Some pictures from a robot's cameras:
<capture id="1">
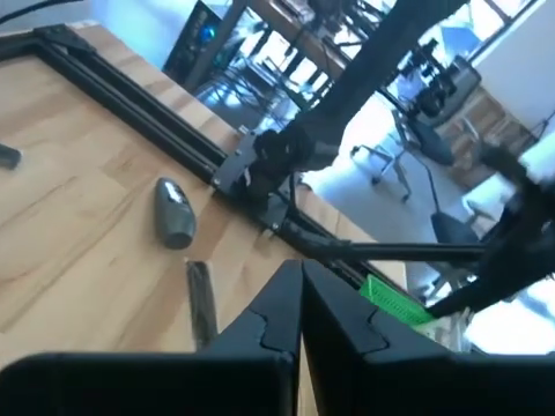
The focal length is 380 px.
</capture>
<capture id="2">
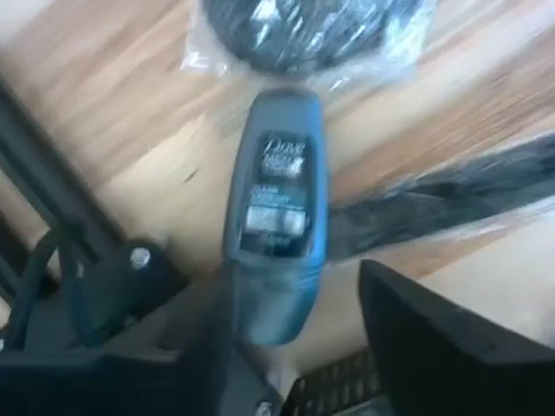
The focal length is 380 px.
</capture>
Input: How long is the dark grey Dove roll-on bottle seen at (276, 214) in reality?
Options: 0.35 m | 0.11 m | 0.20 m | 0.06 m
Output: 0.11 m
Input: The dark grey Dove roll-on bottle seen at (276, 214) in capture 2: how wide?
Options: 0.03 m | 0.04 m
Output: 0.04 m
